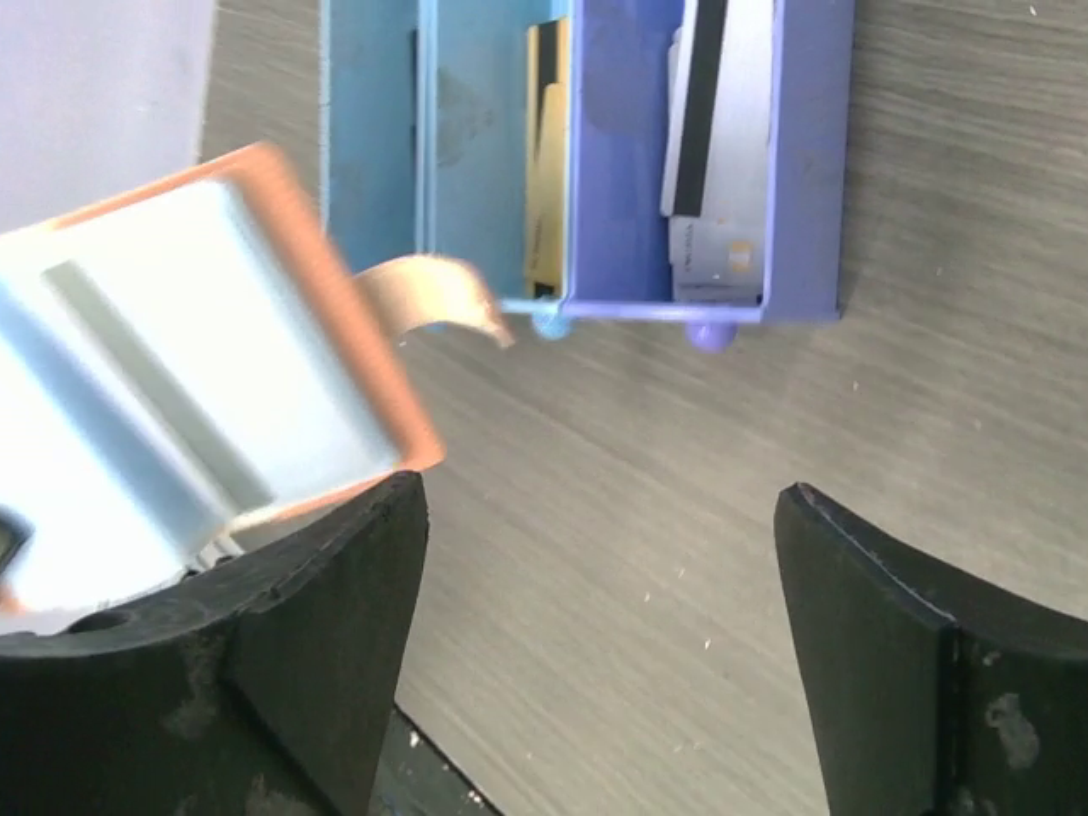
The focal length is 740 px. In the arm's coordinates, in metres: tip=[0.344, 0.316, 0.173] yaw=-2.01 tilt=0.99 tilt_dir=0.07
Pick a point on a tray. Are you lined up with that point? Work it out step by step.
Tray: pixel (808, 170)
Where the gripper would land, going straight down: (856, 436)
Gap right in the image ≈ -0.002 m
Gap up in the image ≈ 0.089 m
Image right, in the arm's axes = (cos(yaw), sin(yaw)) = (cos(-2.01), sin(-2.01)) = (-0.425, -0.905)
Image up, in the arm's axes = (-sin(yaw), cos(yaw)) = (0.905, -0.425)
Move = gap right × image right + gap up × image up = -0.002 × (-0.425, -0.905) + 0.089 × (0.905, -0.425) = (0.081, -0.036) m
Target = tip + move = (0.344, 0.316) + (0.081, -0.036) = (0.425, 0.280) m
Length of the move = √(0.081² + (-0.036)²) = 0.089 m
Lined up (within 0.02 m)? 0.089 ≥ 0.02, so no
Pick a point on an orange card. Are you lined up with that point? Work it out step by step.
Orange card: pixel (546, 153)
Where the gripper would land, going straight down: (856, 436)
Gap right in the image ≈ -0.131 m
Gap up in the image ≈ 0.120 m
Image right, in the arm's axes = (cos(yaw), sin(yaw)) = (cos(-2.01), sin(-2.01)) = (-0.425, -0.905)
Image up, in the arm's axes = (-sin(yaw), cos(yaw)) = (0.905, -0.425)
Move = gap right × image right + gap up × image up = -0.131 × (-0.425, -0.905) + 0.120 × (0.905, -0.425) = (0.164, 0.068) m
Target = tip + move = (0.344, 0.316) + (0.164, 0.068) = (0.508, 0.384) m
Length of the move = √(0.164² + 0.068²) = 0.178 m
Lined up (within 0.02 m)? 0.178 ≥ 0.02, so no
